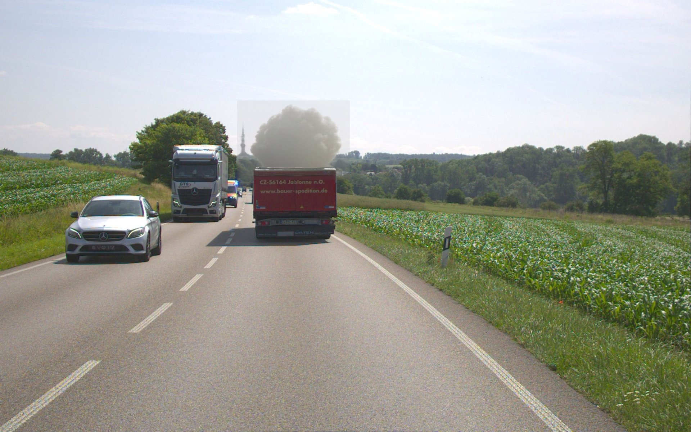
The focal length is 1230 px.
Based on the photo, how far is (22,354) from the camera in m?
11.7

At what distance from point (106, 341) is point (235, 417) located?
4605 millimetres

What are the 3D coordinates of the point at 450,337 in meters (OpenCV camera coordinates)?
(1.13, 1.33, 13.03)

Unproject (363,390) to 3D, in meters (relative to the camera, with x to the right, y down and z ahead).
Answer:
(0.15, 1.36, 9.45)

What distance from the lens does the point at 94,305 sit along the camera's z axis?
16.7m

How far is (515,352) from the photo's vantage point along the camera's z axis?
469 inches

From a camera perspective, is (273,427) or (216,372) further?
(216,372)

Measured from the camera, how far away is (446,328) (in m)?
13.9

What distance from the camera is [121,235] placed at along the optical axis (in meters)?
27.4

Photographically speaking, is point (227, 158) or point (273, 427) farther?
point (227, 158)

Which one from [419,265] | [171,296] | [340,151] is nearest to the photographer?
[171,296]

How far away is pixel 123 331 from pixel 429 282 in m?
8.38

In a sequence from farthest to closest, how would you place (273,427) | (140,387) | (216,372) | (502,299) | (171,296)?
(171,296)
(502,299)
(216,372)
(140,387)
(273,427)

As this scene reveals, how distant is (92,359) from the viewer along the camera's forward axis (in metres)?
11.3

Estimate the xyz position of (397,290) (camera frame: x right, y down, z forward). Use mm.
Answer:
(846, 1216, 19145)

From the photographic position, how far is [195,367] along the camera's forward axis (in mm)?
10765

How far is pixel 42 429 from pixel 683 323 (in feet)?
36.6

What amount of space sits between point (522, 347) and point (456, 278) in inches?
319

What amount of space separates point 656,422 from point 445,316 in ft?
24.0

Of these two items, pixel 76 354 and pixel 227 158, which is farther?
pixel 227 158

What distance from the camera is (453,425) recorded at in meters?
8.27

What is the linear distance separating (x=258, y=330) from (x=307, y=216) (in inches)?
1183

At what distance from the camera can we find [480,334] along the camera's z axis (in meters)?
13.5
